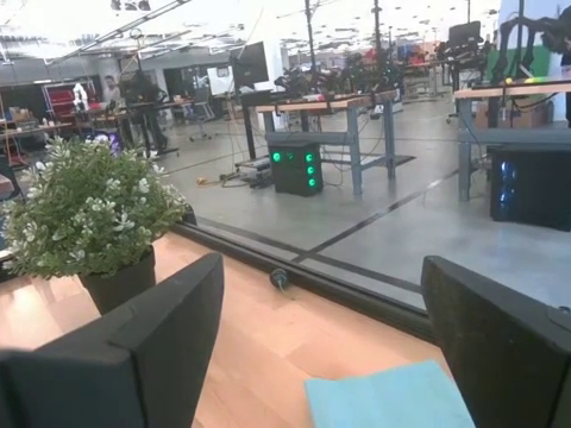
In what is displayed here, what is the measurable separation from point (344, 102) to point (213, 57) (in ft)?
5.54

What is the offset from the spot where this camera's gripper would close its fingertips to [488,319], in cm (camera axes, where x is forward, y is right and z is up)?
(-3.2, 2.9, -0.3)

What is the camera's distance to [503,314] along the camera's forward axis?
72mm

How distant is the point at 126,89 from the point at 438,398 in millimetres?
4202

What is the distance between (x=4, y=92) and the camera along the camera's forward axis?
3.59 metres

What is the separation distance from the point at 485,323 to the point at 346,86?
10.573 ft

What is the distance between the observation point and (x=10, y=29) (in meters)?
3.48

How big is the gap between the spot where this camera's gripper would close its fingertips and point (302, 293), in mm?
372

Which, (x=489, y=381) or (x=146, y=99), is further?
(x=146, y=99)

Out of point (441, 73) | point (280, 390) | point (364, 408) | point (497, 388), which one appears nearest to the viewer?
point (497, 388)

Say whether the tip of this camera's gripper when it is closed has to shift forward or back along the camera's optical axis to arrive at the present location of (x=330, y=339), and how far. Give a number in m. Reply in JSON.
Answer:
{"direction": "forward", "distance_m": 0.270}

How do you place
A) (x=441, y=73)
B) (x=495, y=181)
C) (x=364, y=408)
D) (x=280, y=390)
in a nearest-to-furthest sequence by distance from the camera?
(x=364, y=408) → (x=280, y=390) → (x=495, y=181) → (x=441, y=73)

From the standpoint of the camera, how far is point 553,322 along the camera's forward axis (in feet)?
0.22

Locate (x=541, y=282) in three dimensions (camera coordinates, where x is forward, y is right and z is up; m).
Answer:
(1.781, 1.203, -0.321)

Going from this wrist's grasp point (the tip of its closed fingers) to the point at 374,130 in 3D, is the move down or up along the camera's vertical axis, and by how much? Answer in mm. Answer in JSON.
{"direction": "up", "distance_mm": 782}

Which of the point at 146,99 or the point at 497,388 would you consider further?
the point at 146,99

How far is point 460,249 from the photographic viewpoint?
7.129 ft

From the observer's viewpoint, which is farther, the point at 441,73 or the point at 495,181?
the point at 441,73

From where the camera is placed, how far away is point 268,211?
3173 millimetres

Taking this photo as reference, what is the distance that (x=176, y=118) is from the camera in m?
4.02

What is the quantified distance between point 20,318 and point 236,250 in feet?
0.99

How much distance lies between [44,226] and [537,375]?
408mm

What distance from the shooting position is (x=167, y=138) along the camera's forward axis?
4036 millimetres

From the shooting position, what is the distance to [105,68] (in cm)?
378.0

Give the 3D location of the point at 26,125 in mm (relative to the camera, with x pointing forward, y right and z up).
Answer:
(3677, -2480, 850)

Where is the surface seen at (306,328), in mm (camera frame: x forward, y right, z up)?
(402, 22, -120)

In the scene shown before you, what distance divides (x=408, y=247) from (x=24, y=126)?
12.023ft
